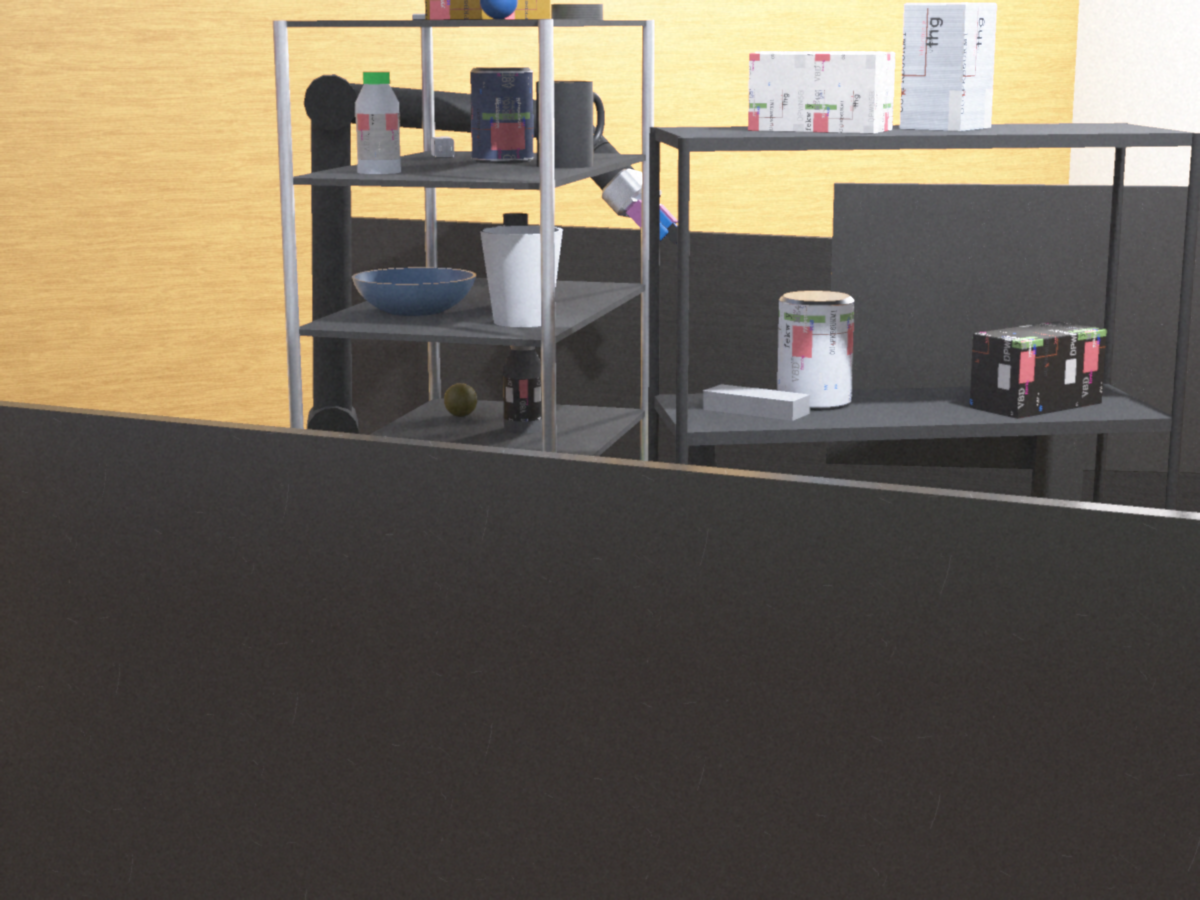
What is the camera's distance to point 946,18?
1.694 metres

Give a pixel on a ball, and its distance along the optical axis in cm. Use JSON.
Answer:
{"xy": [460, 400], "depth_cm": 227.2}

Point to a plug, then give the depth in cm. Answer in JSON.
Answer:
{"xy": [442, 147], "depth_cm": 220.9}

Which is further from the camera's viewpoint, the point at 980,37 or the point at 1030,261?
the point at 1030,261

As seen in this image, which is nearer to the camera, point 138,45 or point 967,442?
point 967,442

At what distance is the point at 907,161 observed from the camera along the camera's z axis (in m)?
5.353

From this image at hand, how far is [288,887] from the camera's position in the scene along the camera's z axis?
1.811 m

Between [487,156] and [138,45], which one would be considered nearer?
[487,156]

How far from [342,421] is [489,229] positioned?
53.0 centimetres

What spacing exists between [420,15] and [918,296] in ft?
2.257

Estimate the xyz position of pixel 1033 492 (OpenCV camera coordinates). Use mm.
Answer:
(510, 50, 2112)

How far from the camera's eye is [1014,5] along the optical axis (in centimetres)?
540.0

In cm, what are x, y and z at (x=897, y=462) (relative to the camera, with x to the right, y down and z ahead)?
(35.6, 1.5, 214.7)

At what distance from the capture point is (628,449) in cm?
283.4

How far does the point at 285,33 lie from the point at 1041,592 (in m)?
0.986

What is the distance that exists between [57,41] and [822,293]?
2992mm

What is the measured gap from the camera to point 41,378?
440.4cm

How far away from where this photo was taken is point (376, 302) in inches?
80.22

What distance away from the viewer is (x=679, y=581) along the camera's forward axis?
1572 mm
